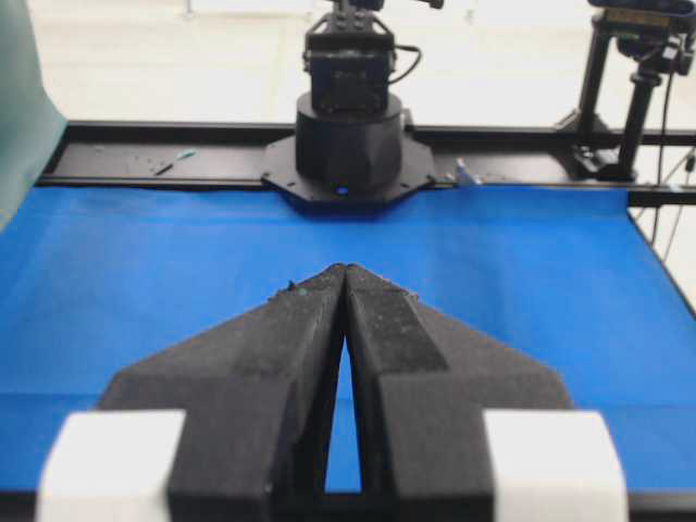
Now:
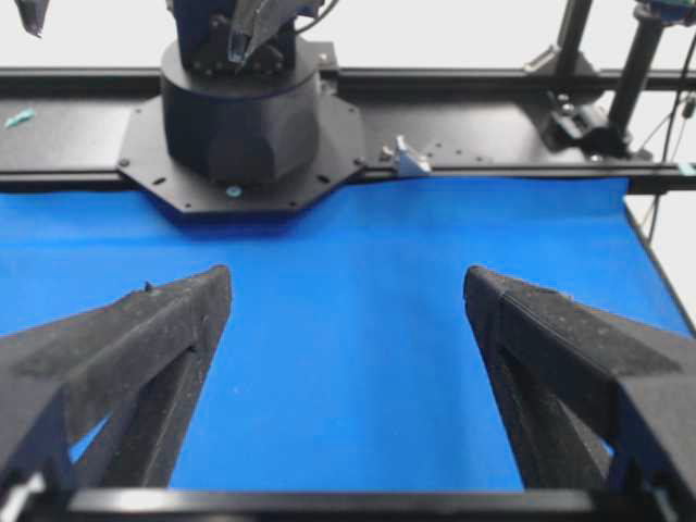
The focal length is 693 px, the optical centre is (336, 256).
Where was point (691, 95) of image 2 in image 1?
[691, 152]
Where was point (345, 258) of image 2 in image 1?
[420, 235]
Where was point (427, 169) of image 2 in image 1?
[480, 182]
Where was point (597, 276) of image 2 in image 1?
[603, 251]
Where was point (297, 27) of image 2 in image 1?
[390, 79]
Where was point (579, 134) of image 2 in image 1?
[595, 169]
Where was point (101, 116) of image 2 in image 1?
[243, 153]
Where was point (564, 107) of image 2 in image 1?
[586, 154]
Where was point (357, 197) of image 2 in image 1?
[428, 199]
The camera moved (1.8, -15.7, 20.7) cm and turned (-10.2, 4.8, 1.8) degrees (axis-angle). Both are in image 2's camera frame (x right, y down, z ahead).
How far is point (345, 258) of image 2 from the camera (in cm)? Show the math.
Match in image 1: (420, 235)
Lens distortion: small
With the camera's turn undone = (420, 235) rotated by (10.2, -4.8, -1.8) degrees = (360, 108)
Parallax in y = 108 − 258 = -150 px
Pixels from centre = 108 − 256 = -148 px
Depth = (focal length × move down − pixels from centre × move ahead) ÷ parallax = (693 × (-15.7) − (-148) × 20.7) ÷ (-150) = (-10880.1 − (-3063.6)) ÷ (-150) = -7816.5 ÷ (-150) = 52.1 cm
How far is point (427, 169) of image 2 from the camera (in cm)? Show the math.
Match in image 1: (480, 182)
Lens distortion: small
With the camera's turn undone = (480, 182) rotated by (10.2, -4.8, -1.8) degrees = (420, 52)
Parallax in y = 52 − 169 = -117 px
Pixels from centre = 52 − 256 = -204 px
Depth = (focal length × move down − pixels from centre × move ahead) ÷ parallax = (693 × (-15.7) − (-204) × 20.7) ÷ (-117) = (-10880.1 − (-4222.8)) ÷ (-117) = -6657.3 ÷ (-117) = 56.9 cm
